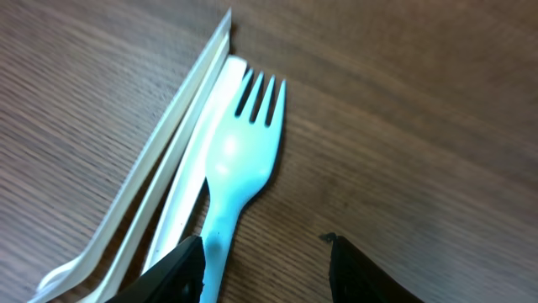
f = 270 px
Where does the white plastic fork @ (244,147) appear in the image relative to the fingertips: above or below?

Above.

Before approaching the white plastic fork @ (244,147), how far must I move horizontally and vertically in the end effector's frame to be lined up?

Left by 0.9 cm, up by 2.6 cm.

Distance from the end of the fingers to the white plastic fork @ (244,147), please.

Approximately 3.9 cm.

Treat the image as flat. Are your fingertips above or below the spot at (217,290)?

Above.

